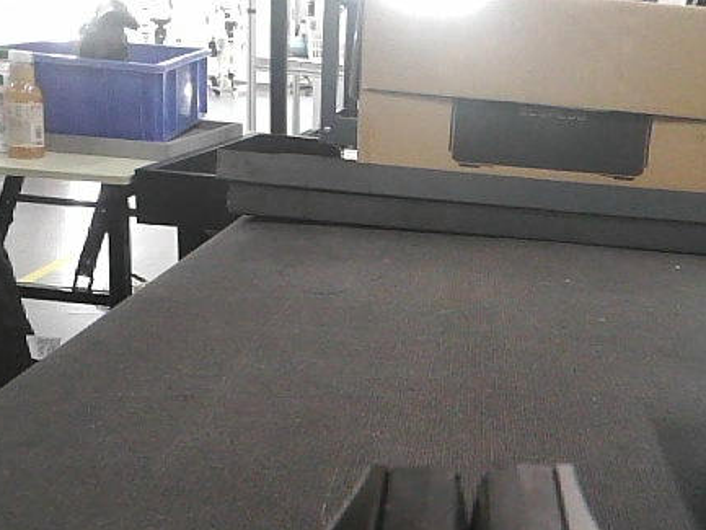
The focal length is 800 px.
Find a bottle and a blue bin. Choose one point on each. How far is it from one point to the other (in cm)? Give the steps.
Bottle: at (25, 105), depth ≈ 136.6 cm
Blue bin: at (149, 97), depth ≈ 145.5 cm
Difference across the image ≈ 17.8 cm
Depth difference = 145.5 - 136.6 = 8.9 cm
Straight-line distance = sqrt(difference across the image^2 + depth difference^2) = sqrt(17.8^2 + 8.9^2) = 19.9 cm
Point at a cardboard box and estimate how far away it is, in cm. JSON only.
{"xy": [543, 83], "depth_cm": 94.2}
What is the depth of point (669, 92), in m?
0.949
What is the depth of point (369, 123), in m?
0.959
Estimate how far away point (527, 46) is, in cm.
93.1
